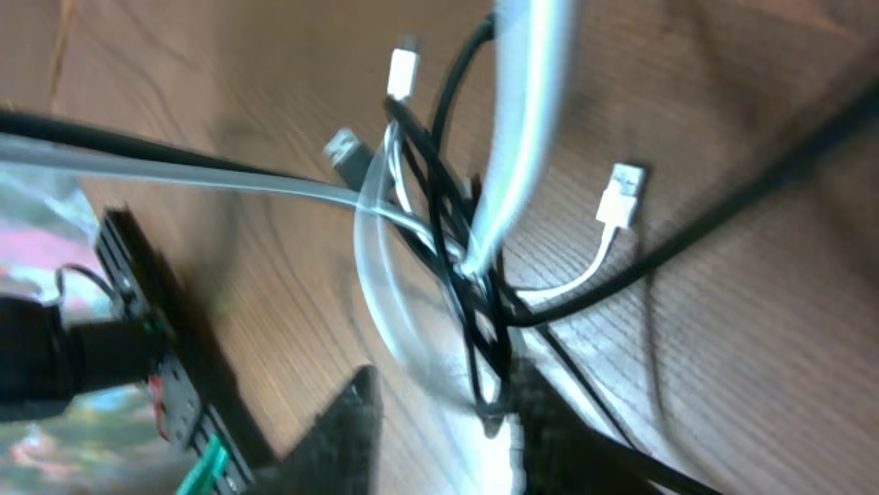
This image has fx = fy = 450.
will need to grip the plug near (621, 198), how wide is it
1.5 cm
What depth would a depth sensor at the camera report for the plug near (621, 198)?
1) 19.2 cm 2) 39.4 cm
1) 19.2 cm
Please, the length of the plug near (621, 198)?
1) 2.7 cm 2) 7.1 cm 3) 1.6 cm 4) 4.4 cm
1) 2.7 cm
